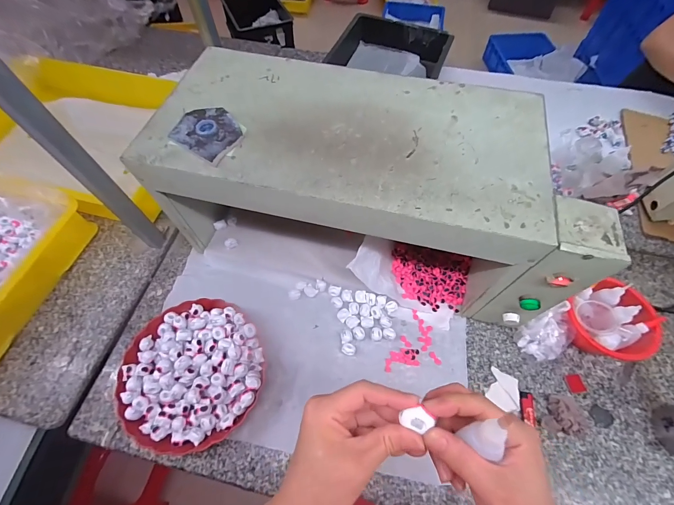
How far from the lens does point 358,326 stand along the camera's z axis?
1.960ft

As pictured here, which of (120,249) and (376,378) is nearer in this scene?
(376,378)

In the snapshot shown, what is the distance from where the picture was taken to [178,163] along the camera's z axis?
431 mm

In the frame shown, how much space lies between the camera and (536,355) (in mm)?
577

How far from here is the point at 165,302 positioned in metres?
0.635

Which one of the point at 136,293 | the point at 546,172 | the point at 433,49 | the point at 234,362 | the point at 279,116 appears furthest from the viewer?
the point at 433,49

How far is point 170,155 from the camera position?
438 millimetres

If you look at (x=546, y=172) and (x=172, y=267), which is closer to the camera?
(x=546, y=172)

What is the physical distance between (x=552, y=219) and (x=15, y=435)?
132.4 cm

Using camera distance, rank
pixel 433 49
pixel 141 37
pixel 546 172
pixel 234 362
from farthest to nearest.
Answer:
1. pixel 141 37
2. pixel 433 49
3. pixel 234 362
4. pixel 546 172

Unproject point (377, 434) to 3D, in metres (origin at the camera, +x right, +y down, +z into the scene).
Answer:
(0.030, 0.133, 0.227)

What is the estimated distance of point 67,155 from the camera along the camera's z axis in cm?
45.6

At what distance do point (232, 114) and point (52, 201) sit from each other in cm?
45.1

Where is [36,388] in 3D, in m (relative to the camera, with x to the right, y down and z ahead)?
(-0.538, 0.243, 0.556)

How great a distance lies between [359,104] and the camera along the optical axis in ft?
1.587

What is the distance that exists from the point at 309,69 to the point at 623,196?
31.13 inches

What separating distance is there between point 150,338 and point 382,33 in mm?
1107

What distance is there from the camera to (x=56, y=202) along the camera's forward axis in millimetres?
633

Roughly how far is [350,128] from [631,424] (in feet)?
2.251

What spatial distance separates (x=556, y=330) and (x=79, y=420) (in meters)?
0.854

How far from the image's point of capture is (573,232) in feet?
1.253

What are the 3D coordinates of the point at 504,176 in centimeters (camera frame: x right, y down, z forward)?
(22.6, -10.3, 41.9)

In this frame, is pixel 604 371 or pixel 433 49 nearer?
pixel 604 371
